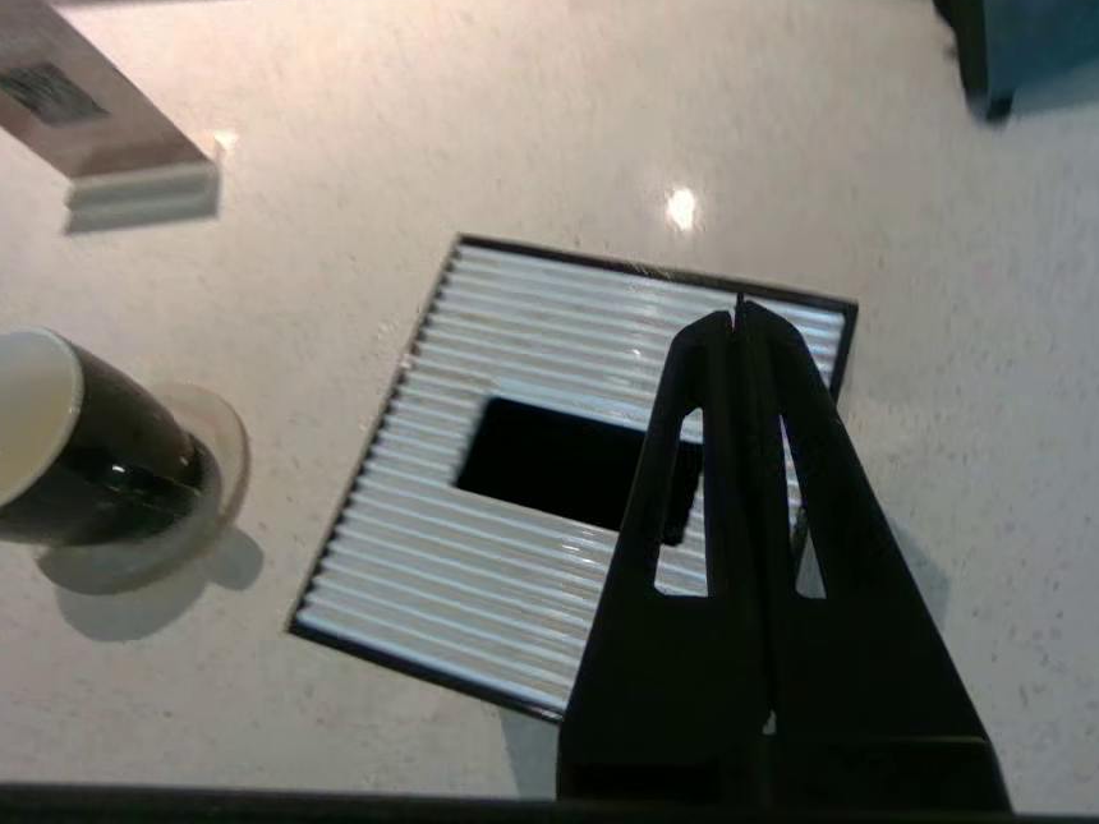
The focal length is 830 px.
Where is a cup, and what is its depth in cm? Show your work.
Pixel: (36, 455)
Edges: (28, 542), (62, 337)
Size in pixels = √((62 - 28)² + (542 - 337)²) = 208 px
Physical size ≈ 8.8 cm
Distance from the camera = focal length × physical size / size in pixels = 830 × 8.8 / 208 = 35.1 cm
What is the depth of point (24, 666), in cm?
39.3
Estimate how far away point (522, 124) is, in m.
0.487
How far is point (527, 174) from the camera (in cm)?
47.1
